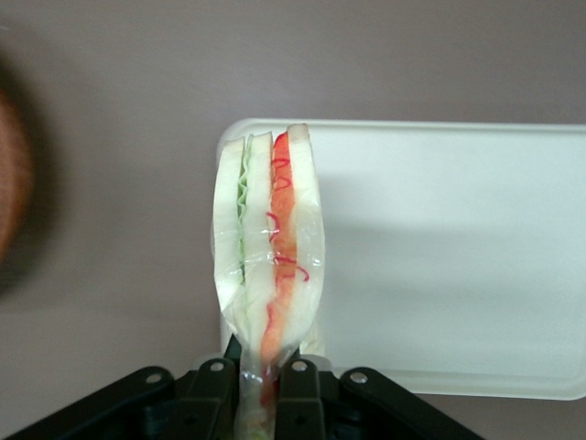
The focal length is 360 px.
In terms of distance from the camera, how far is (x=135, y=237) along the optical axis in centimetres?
35.5

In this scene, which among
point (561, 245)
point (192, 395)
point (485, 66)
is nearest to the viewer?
point (192, 395)

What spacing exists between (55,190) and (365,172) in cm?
30.3

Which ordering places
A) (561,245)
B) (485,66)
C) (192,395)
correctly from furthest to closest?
(561,245) > (485,66) > (192,395)

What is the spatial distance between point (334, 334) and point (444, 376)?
12.3 cm

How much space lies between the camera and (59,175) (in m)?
0.34

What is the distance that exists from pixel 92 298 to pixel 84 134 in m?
0.17

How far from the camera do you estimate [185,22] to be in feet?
1.03

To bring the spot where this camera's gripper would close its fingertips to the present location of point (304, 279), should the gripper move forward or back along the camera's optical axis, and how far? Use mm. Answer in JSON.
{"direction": "back", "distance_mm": 23}

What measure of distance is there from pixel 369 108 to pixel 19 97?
32.8cm

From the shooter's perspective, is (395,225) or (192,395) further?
(395,225)

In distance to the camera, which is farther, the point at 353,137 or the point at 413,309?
the point at 413,309

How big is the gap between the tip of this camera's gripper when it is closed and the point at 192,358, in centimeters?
25.2

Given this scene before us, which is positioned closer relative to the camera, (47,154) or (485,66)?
(485,66)

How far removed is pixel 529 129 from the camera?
317 millimetres

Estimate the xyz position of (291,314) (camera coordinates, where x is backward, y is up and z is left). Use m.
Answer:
(-0.136, -0.035, 0.001)

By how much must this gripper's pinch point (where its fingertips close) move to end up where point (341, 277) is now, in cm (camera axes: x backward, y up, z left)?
(-18.7, 0.1, -5.7)

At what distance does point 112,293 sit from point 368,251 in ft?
0.87

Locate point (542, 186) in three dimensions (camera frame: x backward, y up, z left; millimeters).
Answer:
(-326, 35, -228)

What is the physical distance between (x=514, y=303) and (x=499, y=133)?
0.17m

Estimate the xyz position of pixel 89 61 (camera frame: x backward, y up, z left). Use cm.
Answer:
(-32.5, 15.0, 19.0)

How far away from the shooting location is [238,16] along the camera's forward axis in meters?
0.31

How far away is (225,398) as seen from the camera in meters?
0.10

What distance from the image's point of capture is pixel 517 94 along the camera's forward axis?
313 mm

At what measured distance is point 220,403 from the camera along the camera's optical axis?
0.304ft

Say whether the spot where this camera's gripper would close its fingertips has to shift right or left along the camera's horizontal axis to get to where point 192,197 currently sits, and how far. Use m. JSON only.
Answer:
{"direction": "left", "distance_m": 0.088}

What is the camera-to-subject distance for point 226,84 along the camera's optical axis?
1.063ft
